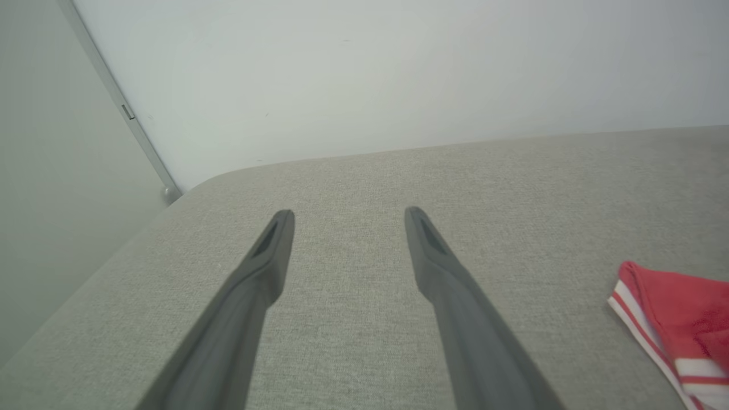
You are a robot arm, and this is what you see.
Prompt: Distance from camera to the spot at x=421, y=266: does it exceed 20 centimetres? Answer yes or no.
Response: no

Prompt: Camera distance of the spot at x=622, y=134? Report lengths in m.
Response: approximately 0.381 metres

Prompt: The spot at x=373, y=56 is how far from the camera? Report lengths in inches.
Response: approximately 21.4 inches

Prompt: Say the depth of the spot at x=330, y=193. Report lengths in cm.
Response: approximately 35.4 centimetres

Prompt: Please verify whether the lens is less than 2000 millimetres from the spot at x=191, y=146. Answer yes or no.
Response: yes

